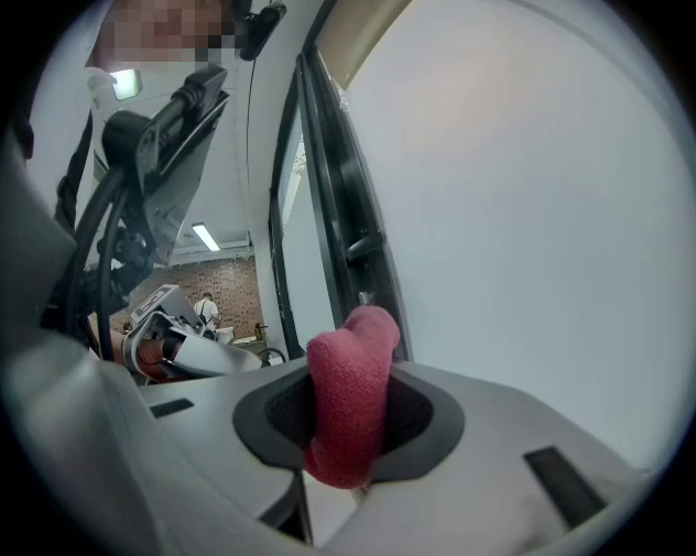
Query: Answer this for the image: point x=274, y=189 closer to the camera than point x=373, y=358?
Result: no
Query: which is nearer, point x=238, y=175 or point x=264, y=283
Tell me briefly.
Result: It's point x=238, y=175.
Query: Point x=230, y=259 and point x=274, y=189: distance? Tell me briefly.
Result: That's roughly 2.28 meters.
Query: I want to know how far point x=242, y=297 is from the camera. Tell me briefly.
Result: Depth: 3.23 meters.
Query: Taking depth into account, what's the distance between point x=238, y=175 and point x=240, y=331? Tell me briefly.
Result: Somewhere around 2.96 meters.
